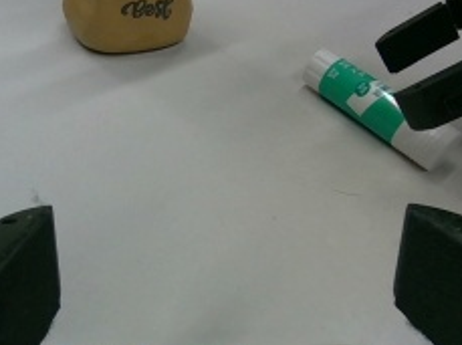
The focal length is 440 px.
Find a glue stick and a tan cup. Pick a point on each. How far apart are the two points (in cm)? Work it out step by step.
Glue stick: at (372, 107), depth ≈ 25.1 cm
Tan cup: at (128, 3), depth ≈ 25.7 cm
Offset in the image plane ≈ 15.4 cm
Depth offset = 25.7 − 25.1 = 0.6 cm
Total distance = √(offset in the image plane² + depth offset²) = √(15.4² + 0.6²) = 15.4 cm
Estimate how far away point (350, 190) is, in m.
0.228
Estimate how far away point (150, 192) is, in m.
0.209
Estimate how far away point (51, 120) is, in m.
0.235
